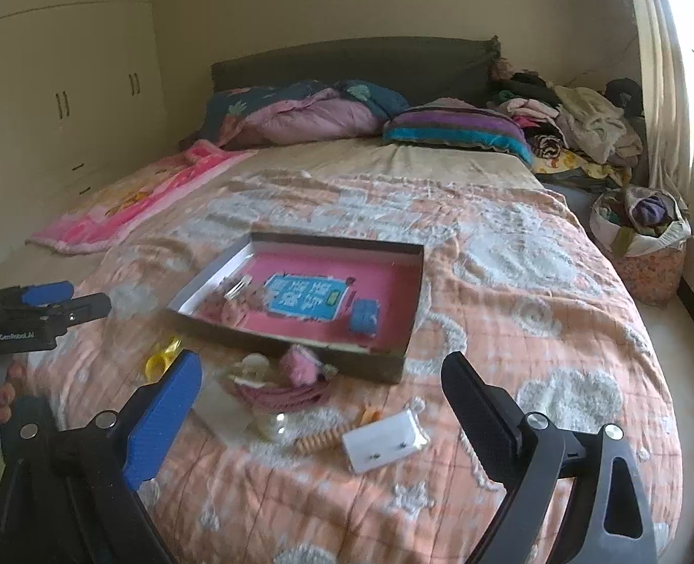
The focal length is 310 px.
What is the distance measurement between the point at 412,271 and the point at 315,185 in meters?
0.441

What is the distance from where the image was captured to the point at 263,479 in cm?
22.6

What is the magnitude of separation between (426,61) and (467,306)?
1968 mm

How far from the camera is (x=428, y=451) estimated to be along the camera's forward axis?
242 mm

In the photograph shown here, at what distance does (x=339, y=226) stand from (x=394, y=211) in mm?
132

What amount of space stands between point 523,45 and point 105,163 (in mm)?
3338

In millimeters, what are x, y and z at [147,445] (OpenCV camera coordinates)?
(-55, 48, 66)

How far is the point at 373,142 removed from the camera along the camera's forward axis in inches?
50.60

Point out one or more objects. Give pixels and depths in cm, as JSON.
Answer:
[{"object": "white earring card", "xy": [383, 442], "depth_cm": 24.1}, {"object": "quilt", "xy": [553, 292], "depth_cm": 39.0}]

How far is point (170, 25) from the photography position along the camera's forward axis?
1820mm

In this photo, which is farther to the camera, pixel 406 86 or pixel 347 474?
pixel 406 86

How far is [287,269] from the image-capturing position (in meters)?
0.489

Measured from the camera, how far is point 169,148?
2525 millimetres

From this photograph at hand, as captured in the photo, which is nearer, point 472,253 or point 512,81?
point 472,253

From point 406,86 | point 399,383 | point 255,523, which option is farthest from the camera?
point 406,86

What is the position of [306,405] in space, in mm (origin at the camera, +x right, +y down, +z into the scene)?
(-36, 117, 278)

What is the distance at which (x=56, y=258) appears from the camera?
2.016ft

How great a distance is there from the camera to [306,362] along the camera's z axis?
28.1 cm
